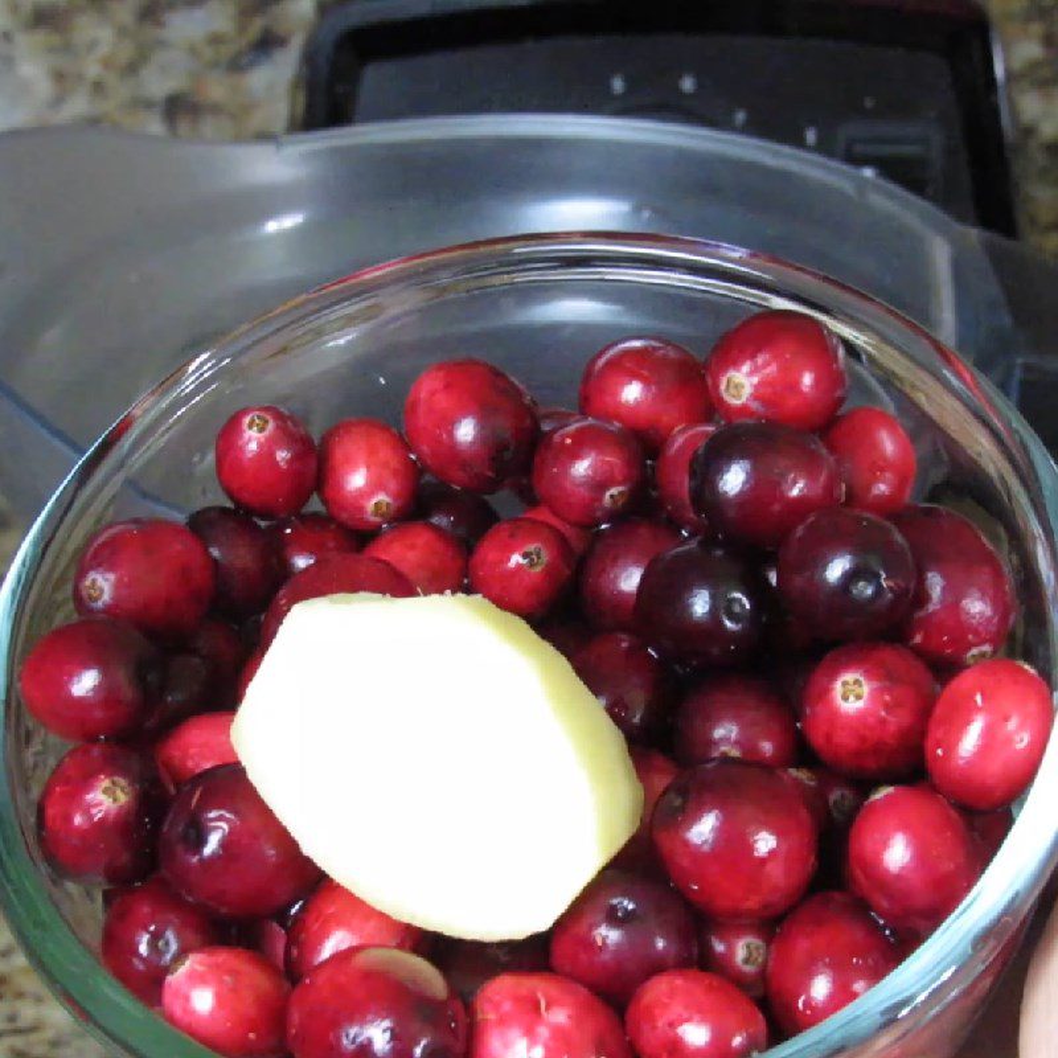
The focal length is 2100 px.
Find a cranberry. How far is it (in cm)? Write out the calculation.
Location: (735, 840)
Opposite edges: (672, 782), (799, 897)
Size in the image = √((799 − 672)² + (897 − 782)²) = 171 px
Actual size ≈ 1.8 cm
Depth = focal length × actual size ÷ size in the image = 2100 × 1.8 ÷ 171 = 22.1 cm
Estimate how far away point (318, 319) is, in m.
0.279
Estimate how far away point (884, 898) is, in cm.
21.5
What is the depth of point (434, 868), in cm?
21.4
